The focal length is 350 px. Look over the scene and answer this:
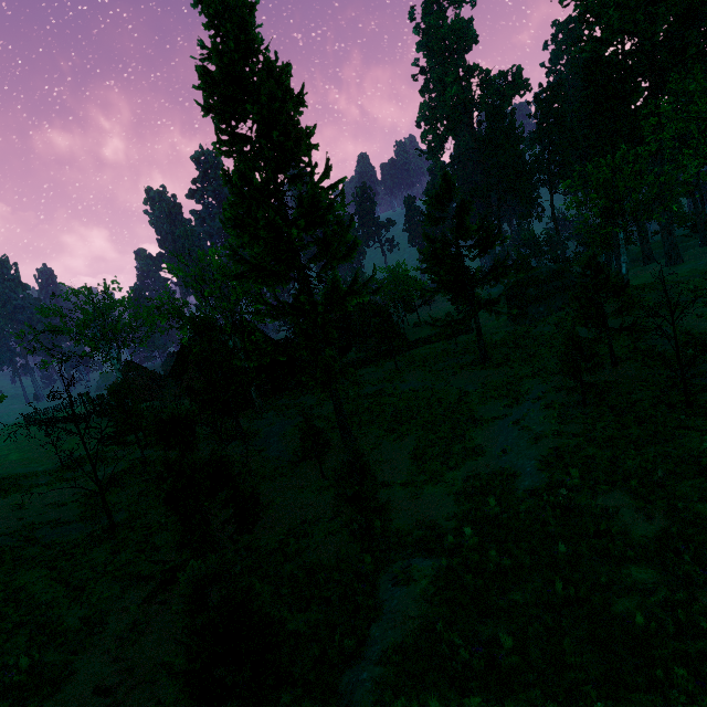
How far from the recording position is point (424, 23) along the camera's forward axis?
214ft

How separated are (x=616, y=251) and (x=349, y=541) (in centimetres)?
4772

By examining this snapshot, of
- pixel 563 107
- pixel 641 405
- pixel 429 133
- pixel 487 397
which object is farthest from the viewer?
pixel 429 133

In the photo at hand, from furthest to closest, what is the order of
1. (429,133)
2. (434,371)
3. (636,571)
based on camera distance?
(429,133) > (434,371) > (636,571)

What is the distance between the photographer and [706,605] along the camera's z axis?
6.30 m

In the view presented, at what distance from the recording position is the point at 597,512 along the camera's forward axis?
31.4 feet

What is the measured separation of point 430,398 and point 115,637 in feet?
64.7

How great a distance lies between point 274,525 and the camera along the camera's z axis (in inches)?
578

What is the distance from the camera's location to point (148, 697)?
782 cm

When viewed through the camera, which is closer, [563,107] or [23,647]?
[23,647]

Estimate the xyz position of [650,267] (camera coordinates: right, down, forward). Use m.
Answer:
(32.83, -9.48, 39.12)

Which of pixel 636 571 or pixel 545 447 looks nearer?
pixel 636 571

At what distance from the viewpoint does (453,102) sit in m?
62.2

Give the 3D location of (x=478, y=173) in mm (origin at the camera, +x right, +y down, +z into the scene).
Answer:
(26757, -38308, 75438)

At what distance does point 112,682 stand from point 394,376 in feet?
80.5

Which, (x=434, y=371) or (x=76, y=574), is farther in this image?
(x=434, y=371)

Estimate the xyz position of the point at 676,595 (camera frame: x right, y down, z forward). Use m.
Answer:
(6.04, 4.53, 6.61)

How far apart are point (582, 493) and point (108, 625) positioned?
48.7 ft

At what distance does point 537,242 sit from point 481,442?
183 feet

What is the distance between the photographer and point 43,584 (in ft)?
39.7

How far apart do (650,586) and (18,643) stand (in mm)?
15749

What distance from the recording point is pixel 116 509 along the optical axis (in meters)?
18.3

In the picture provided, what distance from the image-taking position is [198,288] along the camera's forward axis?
88.6 ft
